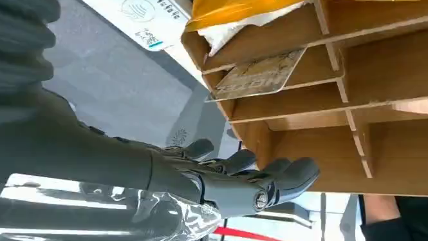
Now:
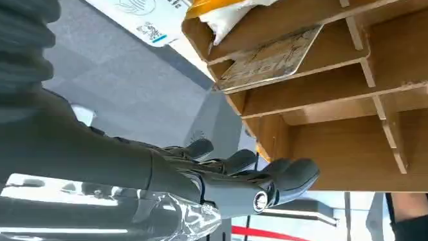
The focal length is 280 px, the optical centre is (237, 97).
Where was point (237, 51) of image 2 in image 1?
[230, 63]
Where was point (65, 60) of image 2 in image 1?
[47, 51]
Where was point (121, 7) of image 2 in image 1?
[122, 13]
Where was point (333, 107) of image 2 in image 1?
[312, 116]
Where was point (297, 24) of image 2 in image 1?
[284, 45]
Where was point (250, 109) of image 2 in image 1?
[237, 115]
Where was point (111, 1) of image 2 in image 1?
[113, 8]
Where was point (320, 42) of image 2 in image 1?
[303, 61]
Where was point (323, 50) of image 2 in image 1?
[306, 68]
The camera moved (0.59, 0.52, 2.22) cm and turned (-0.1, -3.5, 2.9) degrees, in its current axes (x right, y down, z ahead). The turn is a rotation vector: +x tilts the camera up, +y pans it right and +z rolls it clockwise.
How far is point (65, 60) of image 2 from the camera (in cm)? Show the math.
In image 1: (47, 51)
Lens distortion: small
Corrected for the turn = (47, 51) rotated by (0.1, 3.5, -2.9) degrees = (69, 61)
Parallax in x = 69 - 65 = 4 px, too small to triangulate
Estimated depth ≈ 190.4 cm
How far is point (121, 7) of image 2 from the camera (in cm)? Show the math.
In image 1: (122, 13)
Lens distortion: small
Corrected for the turn = (122, 13) rotated by (0.1, 3.5, -2.9) degrees = (137, 20)
Parallax in x = 137 - 121 = 16 px
Pixels from centre = 137 - 237 = -100 px
Depth = (focal length × move right - pixels from centre × move ahead) / parallax = (280 × 0.59 - (-100) × 2.22) / 16 = (165.2 - (-222)) / 16 = 387.2 / 16 = 24.2 cm
